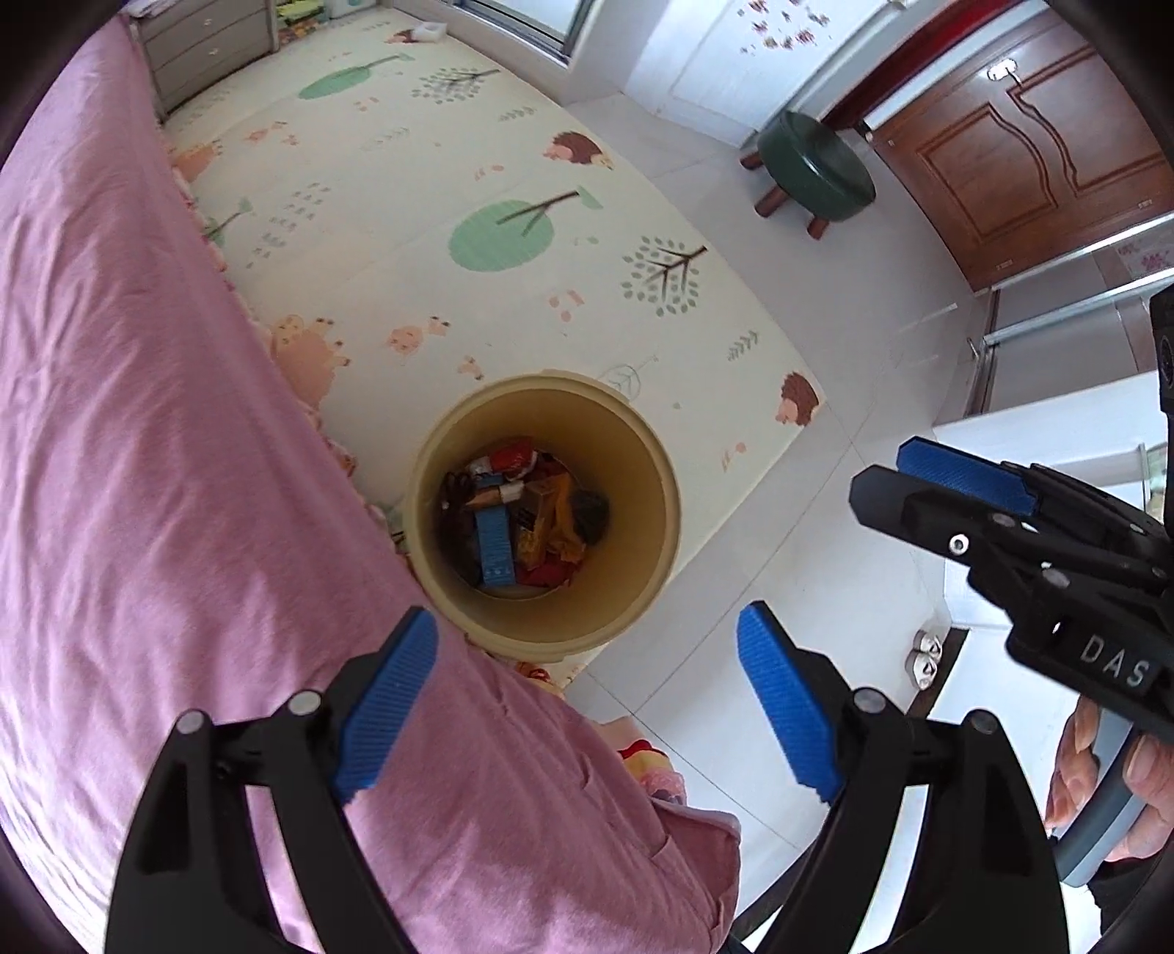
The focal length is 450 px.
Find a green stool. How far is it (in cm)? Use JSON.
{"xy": [813, 166], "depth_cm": 73.4}
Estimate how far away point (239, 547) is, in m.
0.15
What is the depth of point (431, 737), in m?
0.17
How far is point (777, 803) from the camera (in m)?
0.81
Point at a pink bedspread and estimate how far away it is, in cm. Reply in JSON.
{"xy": [218, 621], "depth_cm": 13.7}
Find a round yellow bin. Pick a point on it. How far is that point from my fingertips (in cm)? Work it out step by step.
Where the fingertips would meet: at (587, 610), depth ≈ 13.1 cm
Round yellow bin: at (577, 419), depth ≈ 52.3 cm
Forward = object depth - fingertip depth = 52.3 - 13.1 = 39.2 cm
Right of the fingertips ≈ -1.3 cm
Down from the fingertips ≈ -12.1 cm
Distance = sqrt(forward^2 + right^2 + down^2) = sqrt(39.2^2 + (-1.3)^2 + (-12.1)^2) = 41.0 cm
